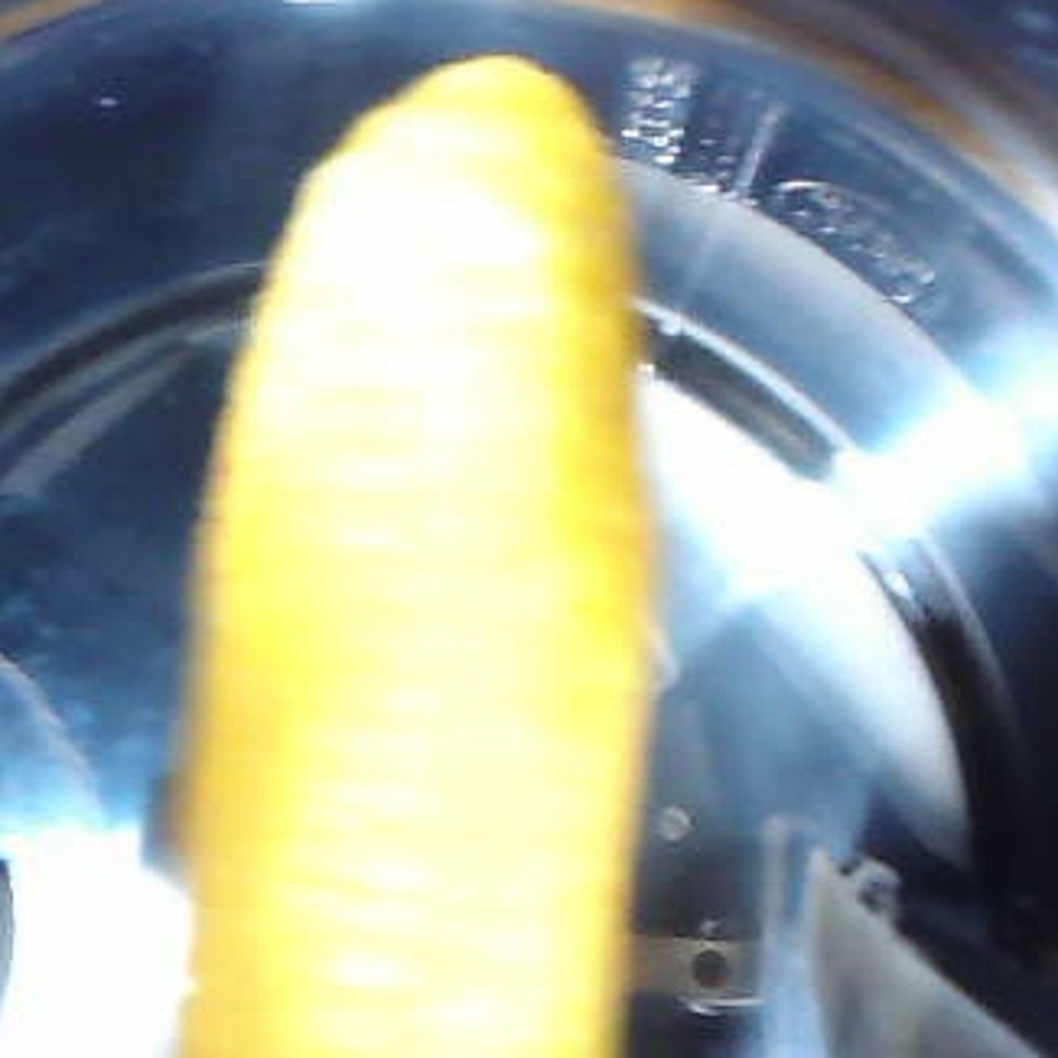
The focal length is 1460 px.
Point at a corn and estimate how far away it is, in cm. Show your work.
Location: (418, 786)
Edges: (188, 722), (643, 747)
Size in the image = sqrt((643 - 188)^2 + (747 - 722)^2) = 456 px
Physical size ≈ 3.2 cm
Depth = focal length * physical size / size in the image = 1460 * 3.2 / 456 = 10.2 cm
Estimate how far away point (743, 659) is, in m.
0.16
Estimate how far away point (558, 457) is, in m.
0.10
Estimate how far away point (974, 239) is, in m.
0.13
